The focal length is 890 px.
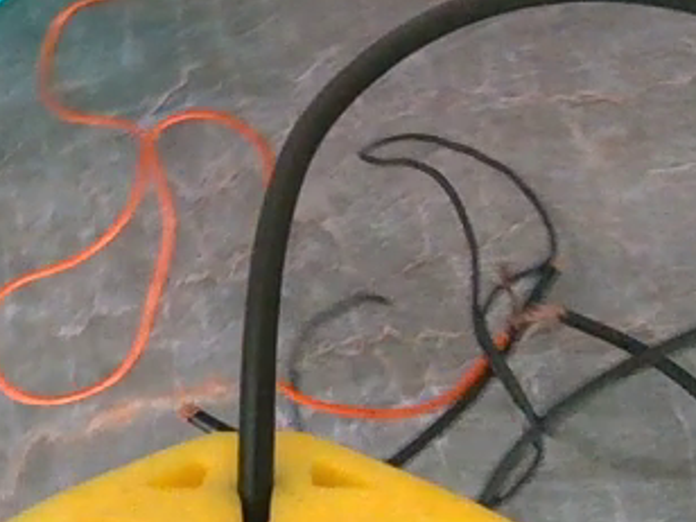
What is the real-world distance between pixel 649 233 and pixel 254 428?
149 mm

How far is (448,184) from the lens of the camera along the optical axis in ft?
0.754

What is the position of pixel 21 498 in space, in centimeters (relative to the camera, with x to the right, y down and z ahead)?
(-10.2, 7.3, 27.7)

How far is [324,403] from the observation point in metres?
0.238

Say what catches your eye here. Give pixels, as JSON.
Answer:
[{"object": "orange wire", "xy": [157, 231]}, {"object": "black strand", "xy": [263, 290]}]

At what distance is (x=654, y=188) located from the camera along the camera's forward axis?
8.25 inches

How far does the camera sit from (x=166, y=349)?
26.0cm

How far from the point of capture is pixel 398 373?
23.0 centimetres

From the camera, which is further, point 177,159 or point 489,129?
point 177,159

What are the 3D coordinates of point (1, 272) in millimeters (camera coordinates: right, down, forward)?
(-117, 4, 291)

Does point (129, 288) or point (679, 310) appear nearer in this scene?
point (679, 310)

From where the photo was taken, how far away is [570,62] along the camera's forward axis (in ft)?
0.720

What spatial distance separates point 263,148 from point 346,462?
177 mm

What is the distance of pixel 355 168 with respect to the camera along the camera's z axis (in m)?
0.241

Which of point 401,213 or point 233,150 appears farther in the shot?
point 233,150

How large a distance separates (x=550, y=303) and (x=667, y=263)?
28 millimetres

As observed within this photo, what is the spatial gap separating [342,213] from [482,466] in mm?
72

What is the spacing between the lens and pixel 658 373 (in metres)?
0.206
